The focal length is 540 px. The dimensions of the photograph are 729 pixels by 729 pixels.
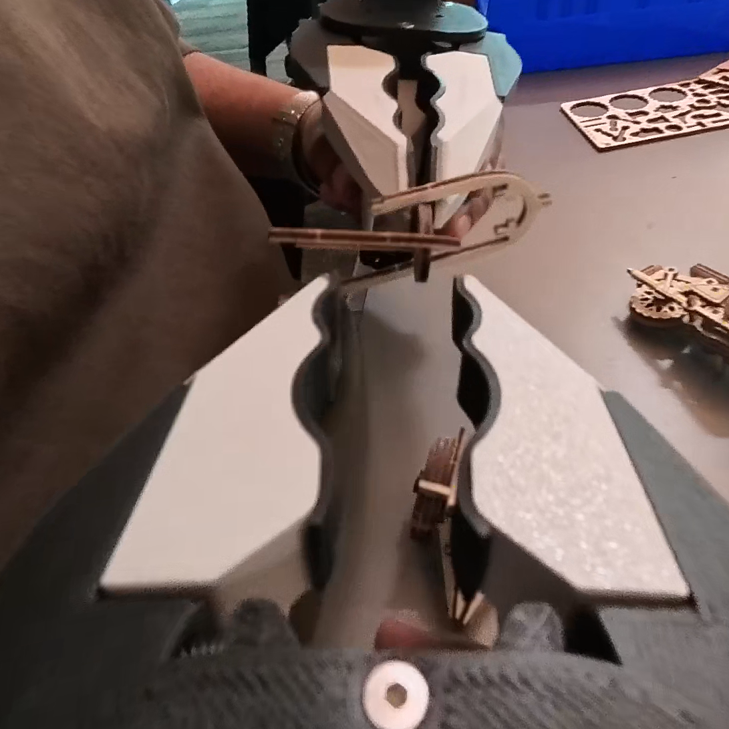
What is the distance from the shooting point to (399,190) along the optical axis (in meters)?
0.149

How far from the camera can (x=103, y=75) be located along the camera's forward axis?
18.3 cm

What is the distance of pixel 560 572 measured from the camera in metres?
0.065

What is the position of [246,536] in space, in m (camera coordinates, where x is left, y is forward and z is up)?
(0.014, 0.071, -0.021)

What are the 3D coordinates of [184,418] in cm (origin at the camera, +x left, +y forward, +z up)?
(2.8, 9.0, -0.8)

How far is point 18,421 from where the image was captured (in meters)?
0.159

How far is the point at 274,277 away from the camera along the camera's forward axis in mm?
287

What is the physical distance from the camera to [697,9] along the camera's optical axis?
461mm

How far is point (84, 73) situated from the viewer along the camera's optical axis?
0.173 meters

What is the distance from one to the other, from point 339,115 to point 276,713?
164 millimetres

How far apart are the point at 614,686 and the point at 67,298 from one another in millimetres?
169

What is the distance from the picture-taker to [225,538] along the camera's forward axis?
0.235 feet

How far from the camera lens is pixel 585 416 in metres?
0.086

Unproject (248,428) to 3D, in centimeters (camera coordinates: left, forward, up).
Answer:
(1.8, 8.7, -0.9)
